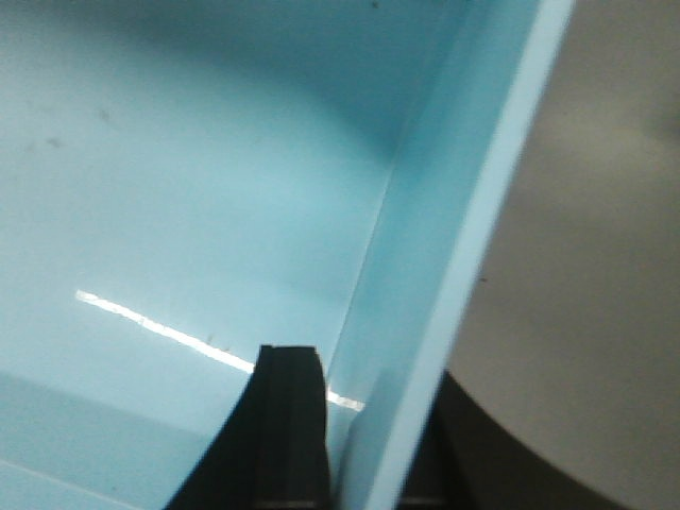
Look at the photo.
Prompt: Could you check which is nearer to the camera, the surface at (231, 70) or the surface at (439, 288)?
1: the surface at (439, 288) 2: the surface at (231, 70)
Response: 1

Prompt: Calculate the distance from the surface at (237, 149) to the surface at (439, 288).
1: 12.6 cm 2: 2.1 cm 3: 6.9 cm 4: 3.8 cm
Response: 1

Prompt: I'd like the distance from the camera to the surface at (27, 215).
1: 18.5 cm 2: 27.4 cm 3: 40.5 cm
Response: 1

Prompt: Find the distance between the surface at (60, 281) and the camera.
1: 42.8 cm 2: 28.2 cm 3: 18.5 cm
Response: 3

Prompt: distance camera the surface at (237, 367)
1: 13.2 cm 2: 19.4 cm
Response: 2

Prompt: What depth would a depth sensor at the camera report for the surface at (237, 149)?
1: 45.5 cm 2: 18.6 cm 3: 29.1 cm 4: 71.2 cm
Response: 2

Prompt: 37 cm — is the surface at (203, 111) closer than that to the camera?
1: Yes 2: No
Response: 1

